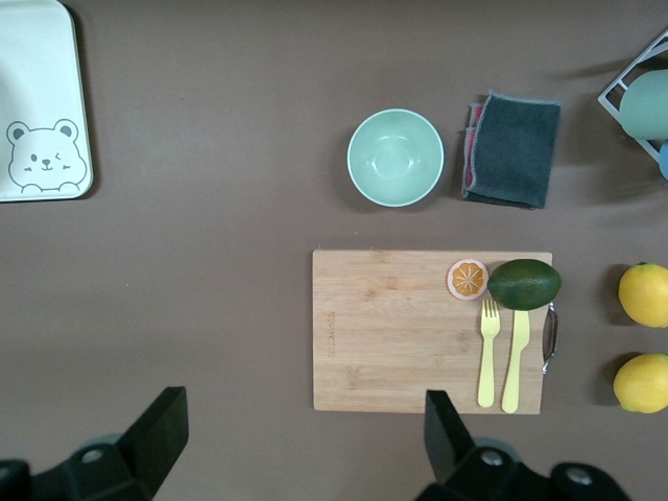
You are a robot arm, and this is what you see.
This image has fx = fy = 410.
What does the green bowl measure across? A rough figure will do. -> about 0.12 m
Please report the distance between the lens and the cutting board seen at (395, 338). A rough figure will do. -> about 0.57 m
